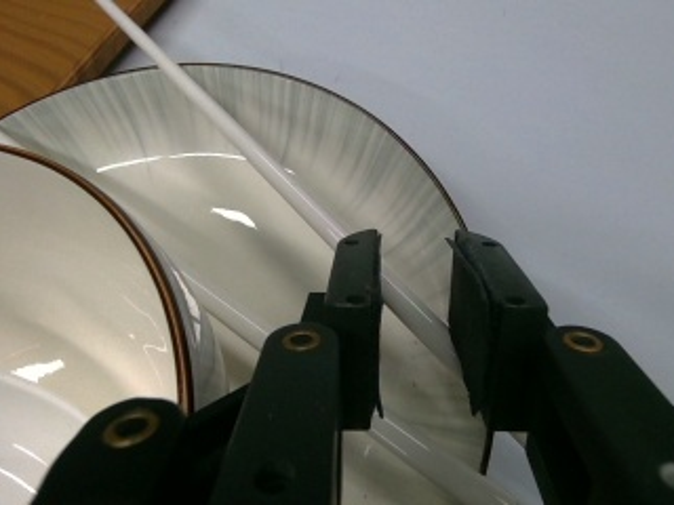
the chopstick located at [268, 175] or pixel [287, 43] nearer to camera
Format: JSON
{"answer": "chopstick located at [268, 175]"}
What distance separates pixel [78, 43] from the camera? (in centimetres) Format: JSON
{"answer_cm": 19.8}
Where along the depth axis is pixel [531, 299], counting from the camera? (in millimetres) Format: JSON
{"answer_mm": 74}
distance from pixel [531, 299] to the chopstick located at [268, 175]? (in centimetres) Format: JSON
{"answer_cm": 10.2}
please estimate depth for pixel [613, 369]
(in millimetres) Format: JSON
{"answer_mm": 61}
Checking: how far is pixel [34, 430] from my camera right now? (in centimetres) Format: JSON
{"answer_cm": 11.2}
